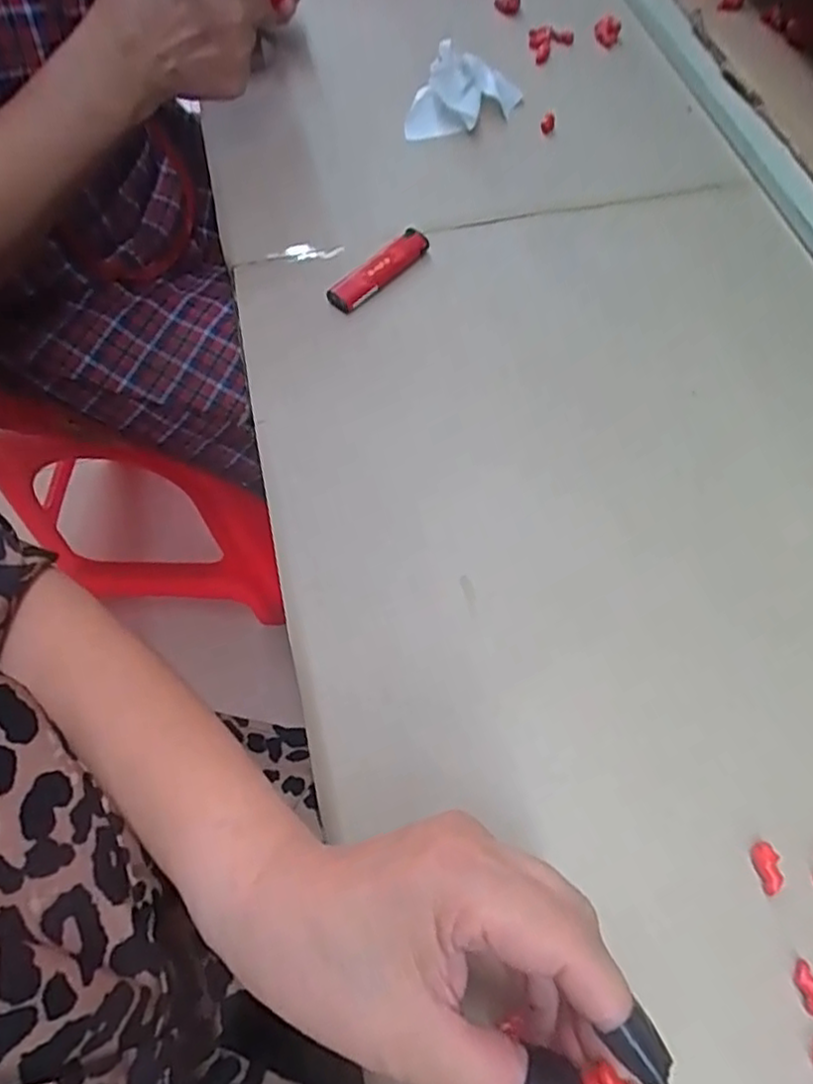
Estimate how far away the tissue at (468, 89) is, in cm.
48.4
